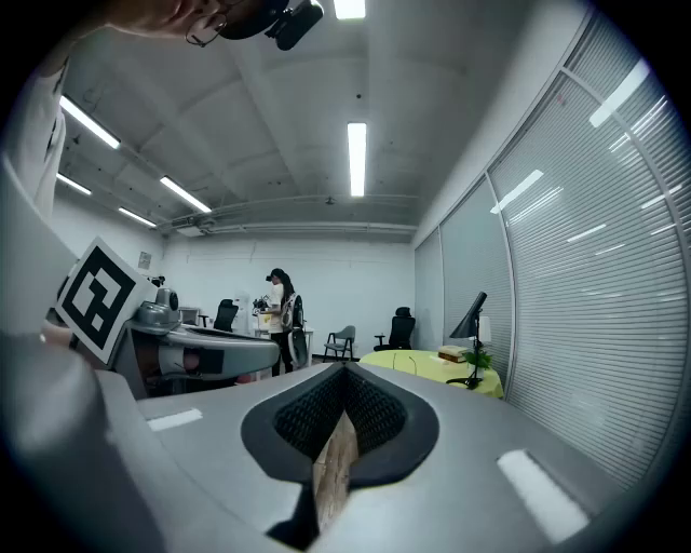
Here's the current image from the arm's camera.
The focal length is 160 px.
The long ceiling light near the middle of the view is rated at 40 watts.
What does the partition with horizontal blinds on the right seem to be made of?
Glass
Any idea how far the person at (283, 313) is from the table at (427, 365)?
Approximately 1.60 m
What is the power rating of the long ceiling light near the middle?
The long ceiling light is rated at 40 watts.
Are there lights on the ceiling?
Yes, there are.
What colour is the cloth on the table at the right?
Yellow-green
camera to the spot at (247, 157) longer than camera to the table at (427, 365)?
Yes
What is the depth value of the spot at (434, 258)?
Approximately 2.32 m
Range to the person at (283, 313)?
Approximately 1.88 m
